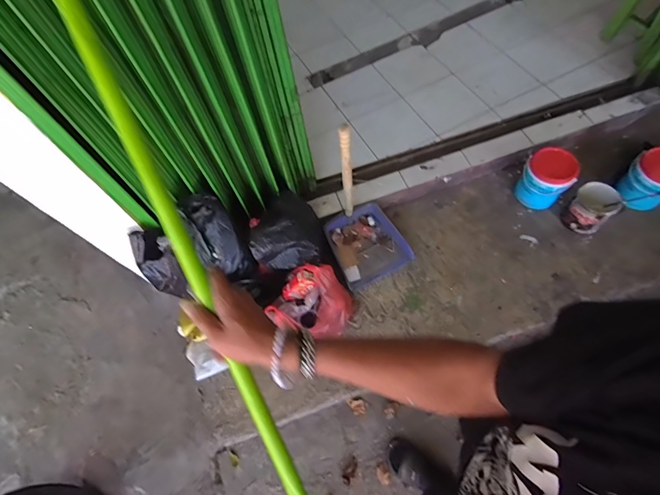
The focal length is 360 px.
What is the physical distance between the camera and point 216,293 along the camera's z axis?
40.9cm

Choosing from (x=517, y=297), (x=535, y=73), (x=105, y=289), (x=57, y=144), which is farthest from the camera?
(x=535, y=73)

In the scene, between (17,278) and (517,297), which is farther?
(17,278)

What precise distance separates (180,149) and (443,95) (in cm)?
126.2

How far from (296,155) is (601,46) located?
1.646 meters

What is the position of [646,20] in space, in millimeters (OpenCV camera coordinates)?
(1455, -1045, 1680)

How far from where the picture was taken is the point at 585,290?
4.545ft

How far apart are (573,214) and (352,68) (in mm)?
1343

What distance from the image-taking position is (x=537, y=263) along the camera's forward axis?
1.436m

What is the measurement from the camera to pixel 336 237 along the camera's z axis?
154.6 centimetres

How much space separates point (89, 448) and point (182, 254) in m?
1.318

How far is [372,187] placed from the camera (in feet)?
5.202

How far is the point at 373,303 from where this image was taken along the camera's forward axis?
1.450m

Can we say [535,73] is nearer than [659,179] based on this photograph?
No

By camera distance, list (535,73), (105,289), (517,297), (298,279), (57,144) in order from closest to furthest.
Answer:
(57,144)
(298,279)
(517,297)
(105,289)
(535,73)

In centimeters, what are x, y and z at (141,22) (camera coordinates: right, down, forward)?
(-40.8, -48.8, 79.0)

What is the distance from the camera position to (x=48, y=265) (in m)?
1.588

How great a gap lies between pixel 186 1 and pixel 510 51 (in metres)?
1.620

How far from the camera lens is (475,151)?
5.217 feet

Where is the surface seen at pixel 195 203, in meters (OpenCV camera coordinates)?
(-0.445, -0.144, 1.208)

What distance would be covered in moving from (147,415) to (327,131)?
56.25 inches

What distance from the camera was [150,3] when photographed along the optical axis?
0.790 m
